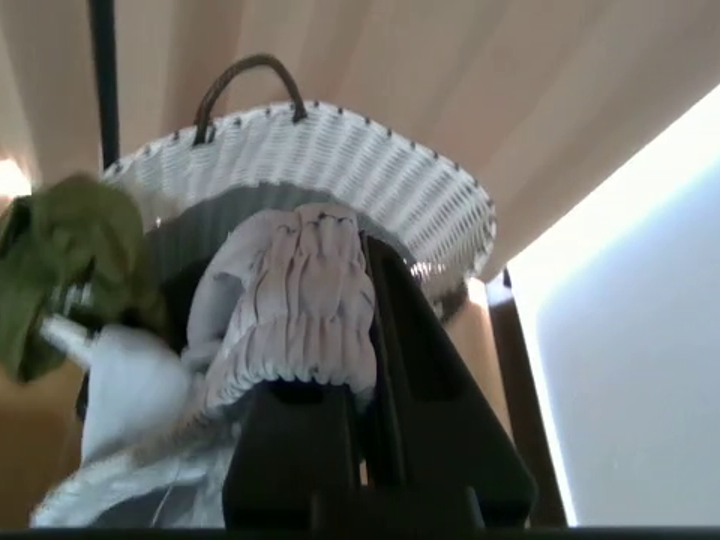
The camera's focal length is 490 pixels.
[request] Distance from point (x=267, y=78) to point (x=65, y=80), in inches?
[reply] The segment joining point (x=65, y=80) and point (x=267, y=78) has a length of 12.1 in.
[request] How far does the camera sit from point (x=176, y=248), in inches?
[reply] From the lens, point (x=176, y=248) is about 26.1 in away.
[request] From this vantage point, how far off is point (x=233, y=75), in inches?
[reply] The estimated depth of point (x=233, y=75) from the camera is 19.7 in.
